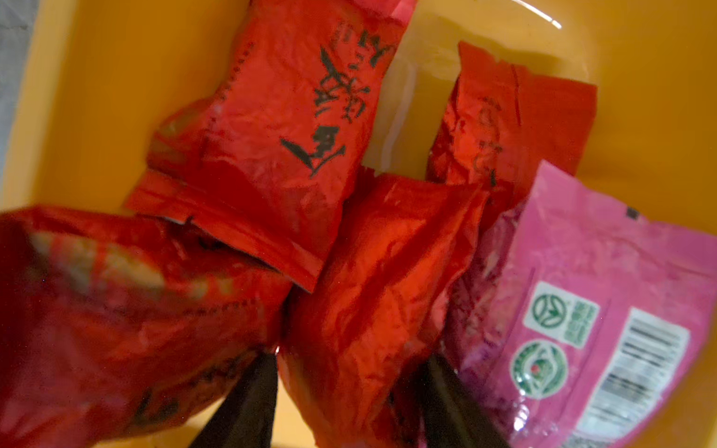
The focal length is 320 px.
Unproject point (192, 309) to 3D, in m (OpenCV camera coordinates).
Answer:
(-0.036, 0.017, 0.067)

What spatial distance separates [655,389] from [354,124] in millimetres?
102

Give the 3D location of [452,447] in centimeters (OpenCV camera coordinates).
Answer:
(1.9, 4.2, 6.9)

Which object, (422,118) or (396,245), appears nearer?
(396,245)

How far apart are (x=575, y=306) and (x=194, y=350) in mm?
94

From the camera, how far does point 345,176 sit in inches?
3.40

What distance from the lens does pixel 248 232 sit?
77 mm

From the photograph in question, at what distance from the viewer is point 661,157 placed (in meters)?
0.104

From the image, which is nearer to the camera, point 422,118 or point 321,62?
point 321,62

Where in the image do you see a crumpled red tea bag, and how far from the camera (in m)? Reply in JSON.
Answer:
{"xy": [368, 291], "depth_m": 0.082}

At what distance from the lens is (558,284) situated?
0.085 metres

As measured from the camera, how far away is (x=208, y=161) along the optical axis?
0.254 ft

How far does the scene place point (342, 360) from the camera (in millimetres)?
78

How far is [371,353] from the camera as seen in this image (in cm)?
7.7

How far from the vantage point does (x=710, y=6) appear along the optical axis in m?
0.089

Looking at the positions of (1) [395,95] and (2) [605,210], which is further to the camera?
(1) [395,95]

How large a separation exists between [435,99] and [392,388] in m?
0.094

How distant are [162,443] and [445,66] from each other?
0.176 metres
